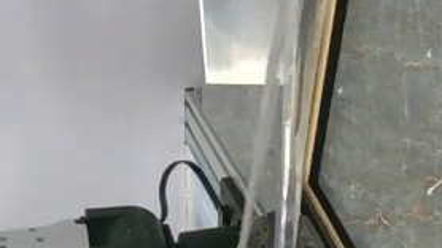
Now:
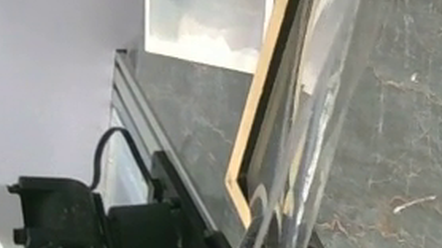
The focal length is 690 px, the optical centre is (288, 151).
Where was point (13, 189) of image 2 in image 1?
[80, 221]
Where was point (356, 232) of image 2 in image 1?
[397, 222]
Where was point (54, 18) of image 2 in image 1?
[124, 64]
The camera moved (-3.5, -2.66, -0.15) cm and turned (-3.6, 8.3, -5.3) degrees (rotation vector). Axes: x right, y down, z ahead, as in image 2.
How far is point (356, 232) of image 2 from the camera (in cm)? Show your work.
Match in image 1: (397, 222)
Lens distortion: small
Without the rotation = (397, 222) rotated by (3.6, -8.3, 5.3) degrees = (291, 183)
Parallax in x = 291 − 356 = -65 px
Pixels from centre = 291 − 288 = 3 px
Depth = (focal length × move right − pixels from centre × move ahead) ÷ parallax = (690 × (-3.5) − 3 × (-0.15)) ÷ (-65) = (-2415 − (-0.45)) ÷ (-65) = -2414.55 ÷ (-65) = 37.1 cm
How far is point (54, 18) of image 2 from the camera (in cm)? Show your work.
Match in image 1: (124, 64)
Lens distortion: small
Without the rotation = (124, 64) rotated by (3.6, -8.3, 5.3) degrees = (23, -6)
Parallax in x = 23 − 54 = -31 px
Pixels from centre = 23 − 288 = -265 px
Depth = (focal length × move right − pixels from centre × move ahead) ÷ parallax = (690 × (-3.5) − (-265) × (-0.15)) ÷ (-31) = (-2415 − 39.75) ÷ (-31) = -2454.75 ÷ (-31) = 79.2 cm
